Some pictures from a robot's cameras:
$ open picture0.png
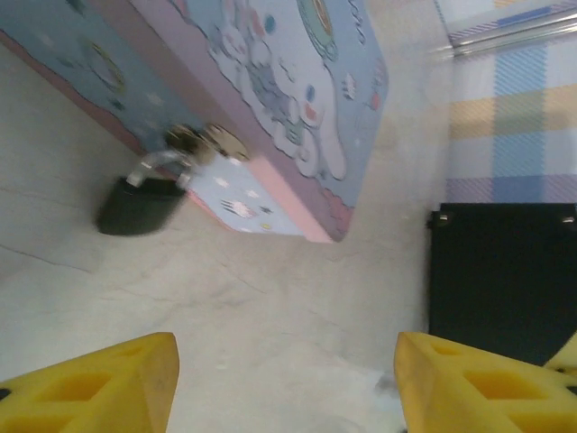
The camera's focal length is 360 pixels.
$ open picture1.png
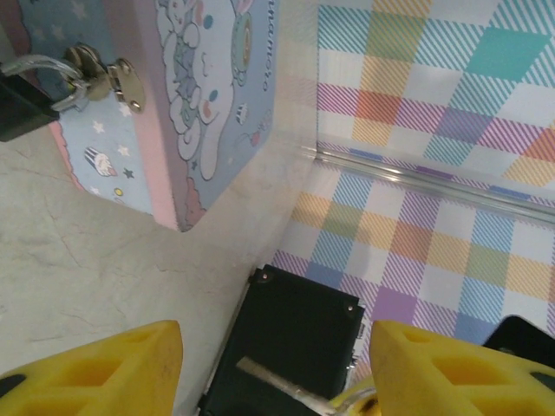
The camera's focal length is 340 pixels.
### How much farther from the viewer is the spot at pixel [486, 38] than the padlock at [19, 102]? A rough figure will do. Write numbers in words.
Thirty-nine centimetres.

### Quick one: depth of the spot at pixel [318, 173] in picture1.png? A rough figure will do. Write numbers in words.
Ninety-six centimetres.

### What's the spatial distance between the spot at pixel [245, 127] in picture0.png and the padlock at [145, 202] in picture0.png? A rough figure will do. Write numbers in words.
Five centimetres.

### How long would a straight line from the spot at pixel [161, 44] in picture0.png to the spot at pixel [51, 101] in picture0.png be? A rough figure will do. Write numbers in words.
Seven centimetres.

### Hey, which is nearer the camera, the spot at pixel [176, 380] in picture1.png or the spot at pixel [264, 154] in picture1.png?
The spot at pixel [176, 380] in picture1.png.

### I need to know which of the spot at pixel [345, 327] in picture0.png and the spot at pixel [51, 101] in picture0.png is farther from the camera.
The spot at pixel [345, 327] in picture0.png.

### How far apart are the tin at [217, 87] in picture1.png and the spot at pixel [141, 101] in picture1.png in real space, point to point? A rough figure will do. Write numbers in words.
Five centimetres.

